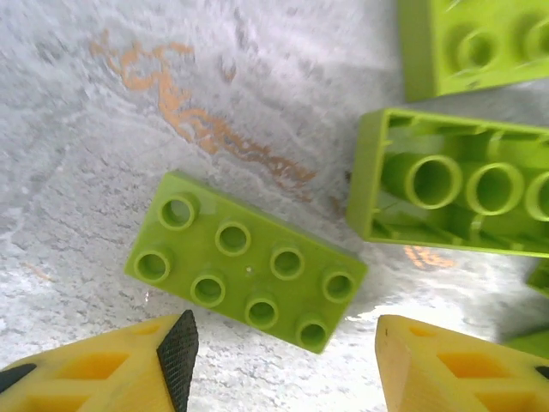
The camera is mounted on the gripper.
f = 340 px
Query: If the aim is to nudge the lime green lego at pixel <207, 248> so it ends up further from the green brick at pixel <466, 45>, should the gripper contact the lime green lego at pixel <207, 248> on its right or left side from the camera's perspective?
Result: Right
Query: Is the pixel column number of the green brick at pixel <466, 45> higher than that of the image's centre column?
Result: Yes
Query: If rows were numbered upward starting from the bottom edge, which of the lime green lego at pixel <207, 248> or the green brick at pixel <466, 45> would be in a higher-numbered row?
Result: The green brick
